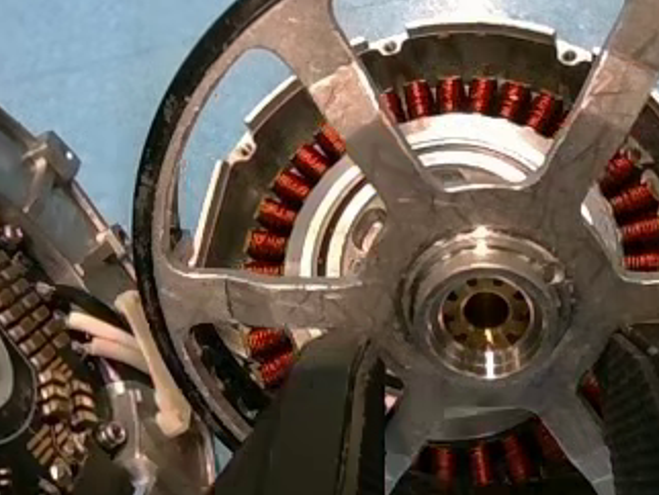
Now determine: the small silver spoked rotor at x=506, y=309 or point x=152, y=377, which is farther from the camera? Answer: point x=152, y=377
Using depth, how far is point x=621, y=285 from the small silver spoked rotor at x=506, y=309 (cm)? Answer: 1.4
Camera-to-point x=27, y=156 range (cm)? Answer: 12.8
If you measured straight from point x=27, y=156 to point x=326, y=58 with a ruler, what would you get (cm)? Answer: 6.2
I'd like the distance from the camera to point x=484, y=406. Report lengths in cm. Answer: 9.6
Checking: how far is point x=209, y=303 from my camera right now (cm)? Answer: 10.1
